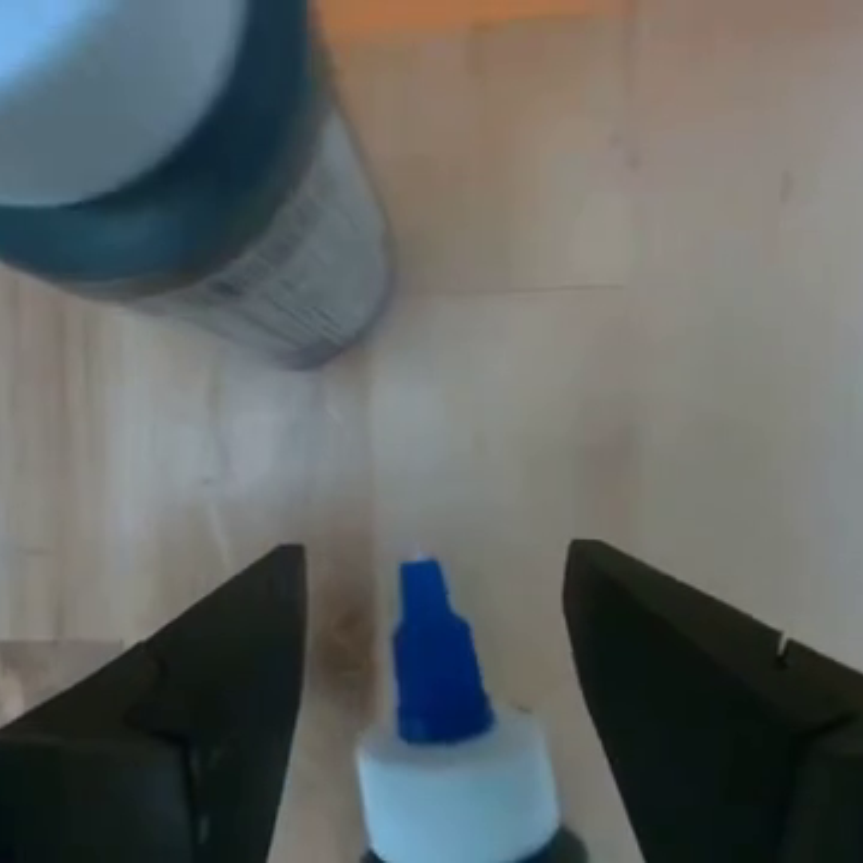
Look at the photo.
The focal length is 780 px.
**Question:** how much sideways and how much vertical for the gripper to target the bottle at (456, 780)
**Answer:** 0.0 inches right, then 0.8 inches down.

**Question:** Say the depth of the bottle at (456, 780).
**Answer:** 4.0 inches.

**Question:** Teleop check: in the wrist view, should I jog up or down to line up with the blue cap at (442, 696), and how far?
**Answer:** 0.6 inches down.

